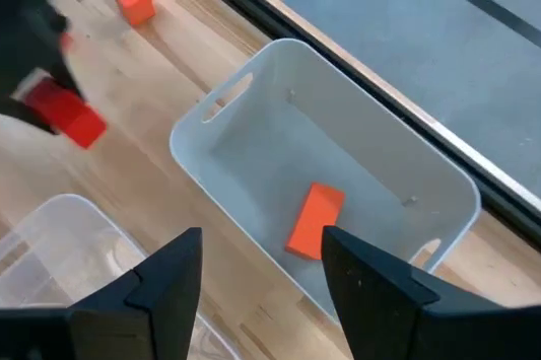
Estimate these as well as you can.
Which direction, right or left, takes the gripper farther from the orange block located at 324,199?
left
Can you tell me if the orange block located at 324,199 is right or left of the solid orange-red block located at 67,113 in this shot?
right
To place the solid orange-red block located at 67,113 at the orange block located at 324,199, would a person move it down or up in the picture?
down
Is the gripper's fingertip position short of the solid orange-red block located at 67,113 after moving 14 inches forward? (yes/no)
No
